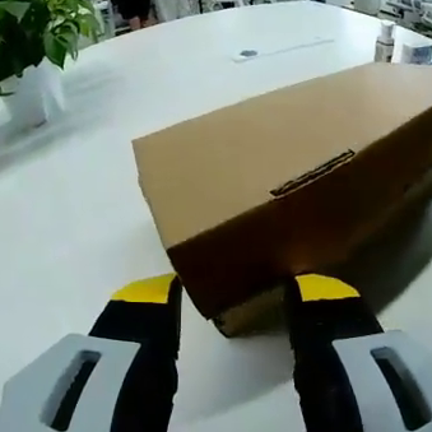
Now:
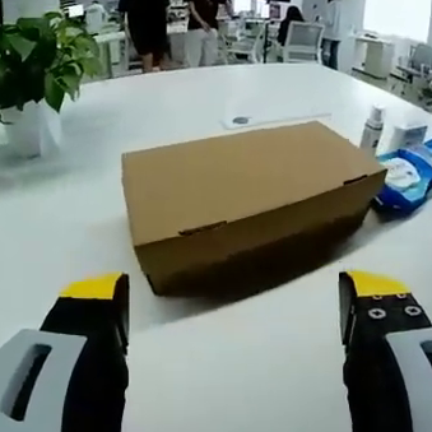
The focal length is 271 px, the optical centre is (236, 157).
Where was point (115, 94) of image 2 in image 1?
[112, 53]
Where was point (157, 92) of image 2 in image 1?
[155, 42]
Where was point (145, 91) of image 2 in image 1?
[143, 44]
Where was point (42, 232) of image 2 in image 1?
[63, 192]
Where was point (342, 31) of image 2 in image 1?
out of view
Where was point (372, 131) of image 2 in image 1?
[384, 47]
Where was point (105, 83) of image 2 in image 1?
[98, 46]
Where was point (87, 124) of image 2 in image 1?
[89, 83]
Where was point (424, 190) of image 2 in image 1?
out of view
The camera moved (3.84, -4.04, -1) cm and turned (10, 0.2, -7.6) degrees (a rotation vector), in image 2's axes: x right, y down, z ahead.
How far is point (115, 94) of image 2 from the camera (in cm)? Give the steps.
Match in image 1: (112, 53)
Lens distortion: too large to triangulate
Depth by eye ≈ 80.8 cm
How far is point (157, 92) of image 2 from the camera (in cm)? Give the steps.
Match in image 1: (155, 42)
Lens distortion: too large to triangulate
Depth by eye ≈ 81.9 cm
